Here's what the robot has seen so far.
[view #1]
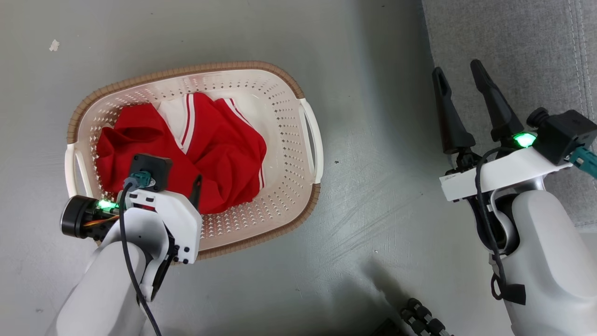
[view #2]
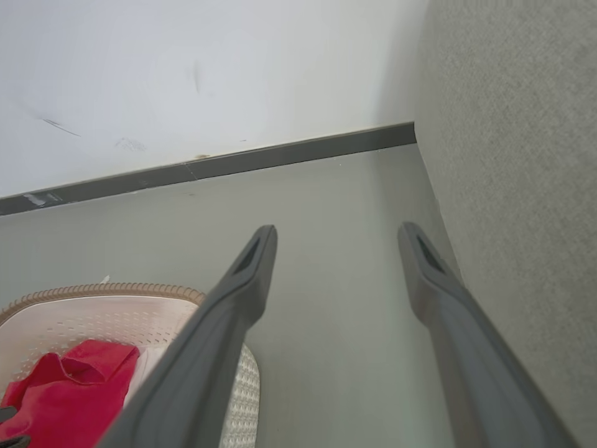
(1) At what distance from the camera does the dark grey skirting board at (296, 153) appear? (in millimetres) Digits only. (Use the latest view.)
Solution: 540
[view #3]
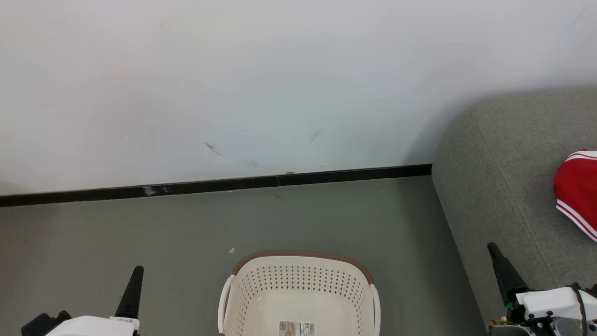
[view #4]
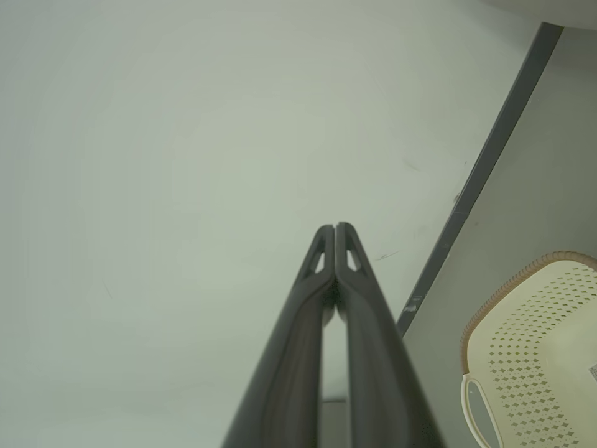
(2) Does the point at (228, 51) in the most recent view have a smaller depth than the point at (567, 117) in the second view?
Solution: no
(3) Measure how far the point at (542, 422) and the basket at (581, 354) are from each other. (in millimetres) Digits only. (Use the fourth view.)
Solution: 114
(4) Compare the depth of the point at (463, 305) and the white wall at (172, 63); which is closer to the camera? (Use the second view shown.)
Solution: point at (463, 305)
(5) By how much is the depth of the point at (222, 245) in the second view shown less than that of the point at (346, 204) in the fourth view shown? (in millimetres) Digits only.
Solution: 148
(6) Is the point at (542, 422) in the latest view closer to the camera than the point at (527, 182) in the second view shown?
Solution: no
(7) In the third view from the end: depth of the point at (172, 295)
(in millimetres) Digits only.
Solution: 296
